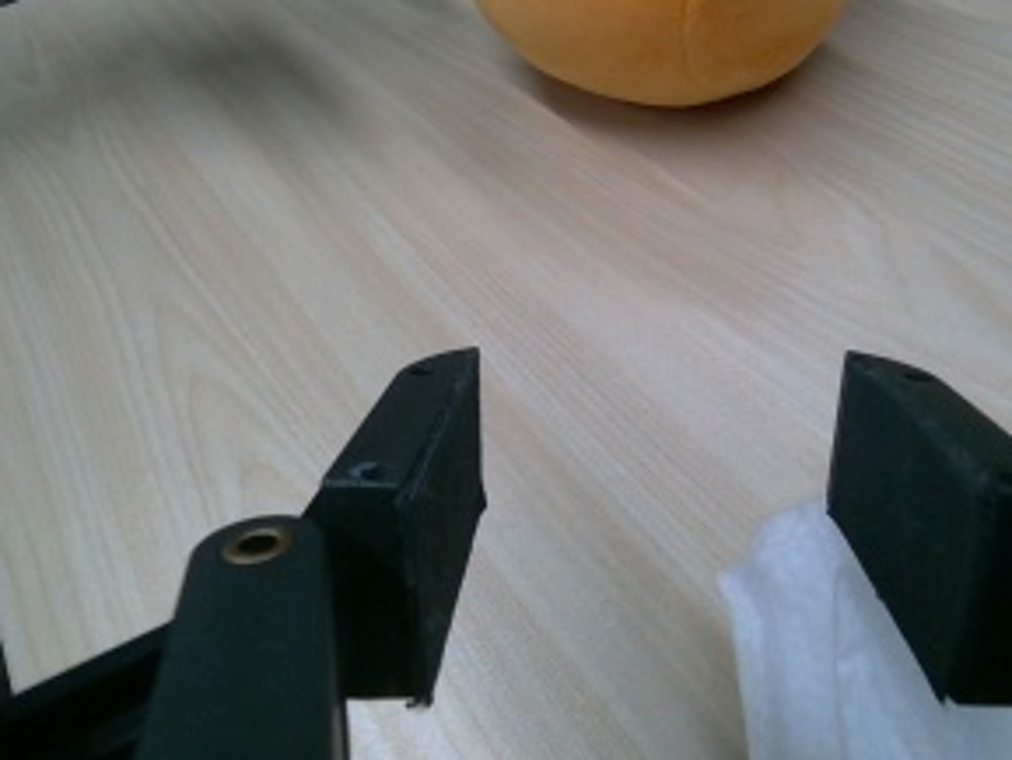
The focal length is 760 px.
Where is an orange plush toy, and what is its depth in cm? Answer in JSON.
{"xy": [660, 15], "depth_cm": 21.8}
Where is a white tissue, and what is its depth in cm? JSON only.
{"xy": [845, 712], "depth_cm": 12.4}
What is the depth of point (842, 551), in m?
0.14
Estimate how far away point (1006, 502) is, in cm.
6.9
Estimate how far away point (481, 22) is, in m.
0.34
